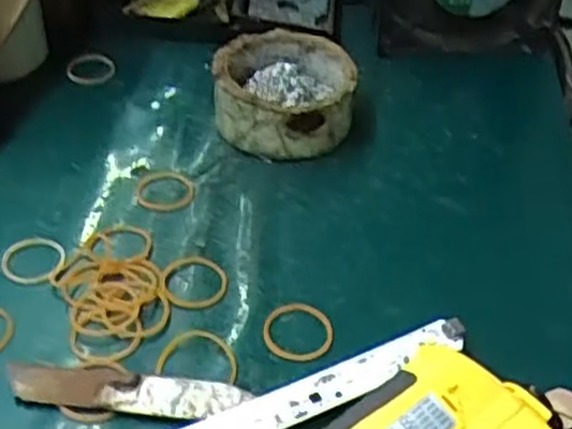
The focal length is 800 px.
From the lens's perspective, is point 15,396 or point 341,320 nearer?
point 15,396

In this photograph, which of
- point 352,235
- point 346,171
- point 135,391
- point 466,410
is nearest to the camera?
point 466,410

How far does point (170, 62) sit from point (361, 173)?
0.182m

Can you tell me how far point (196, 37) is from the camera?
0.563 m

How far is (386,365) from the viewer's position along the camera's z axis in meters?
0.326

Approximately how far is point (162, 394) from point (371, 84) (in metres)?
0.281

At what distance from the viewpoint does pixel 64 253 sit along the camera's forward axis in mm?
393

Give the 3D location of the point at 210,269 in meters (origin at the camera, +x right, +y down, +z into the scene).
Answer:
(-0.036, 0.027, 0.385)

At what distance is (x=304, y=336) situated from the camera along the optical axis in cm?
35.3

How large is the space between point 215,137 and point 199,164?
0.026m

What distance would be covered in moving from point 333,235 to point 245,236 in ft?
0.146

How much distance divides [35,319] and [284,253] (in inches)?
4.73

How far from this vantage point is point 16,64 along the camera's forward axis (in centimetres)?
51.8

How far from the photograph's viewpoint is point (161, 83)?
0.546 metres

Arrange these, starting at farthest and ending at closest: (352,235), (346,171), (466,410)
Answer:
(346,171), (352,235), (466,410)

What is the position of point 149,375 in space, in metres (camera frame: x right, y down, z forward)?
(-0.056, 0.066, 0.327)

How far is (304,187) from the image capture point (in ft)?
1.427

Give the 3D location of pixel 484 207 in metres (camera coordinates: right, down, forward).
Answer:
(0.104, -0.004, 0.416)

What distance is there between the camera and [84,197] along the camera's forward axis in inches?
16.75

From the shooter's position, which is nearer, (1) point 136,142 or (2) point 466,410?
(2) point 466,410

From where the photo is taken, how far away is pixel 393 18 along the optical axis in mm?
553

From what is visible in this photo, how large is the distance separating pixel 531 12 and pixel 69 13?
1.020 feet
